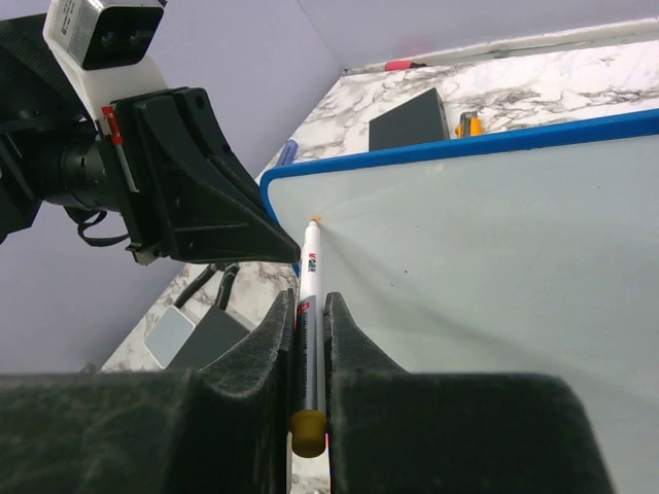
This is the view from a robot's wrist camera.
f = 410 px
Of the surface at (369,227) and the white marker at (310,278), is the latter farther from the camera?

No

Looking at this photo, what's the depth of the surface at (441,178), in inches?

Approx. 5.8 in

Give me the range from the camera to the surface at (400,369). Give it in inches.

Approx. 3.3 in

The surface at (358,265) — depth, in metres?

Approx. 0.209 m

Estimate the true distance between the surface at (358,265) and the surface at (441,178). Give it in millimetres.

Approx. 75 mm

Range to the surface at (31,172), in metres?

Approx. 0.266 m

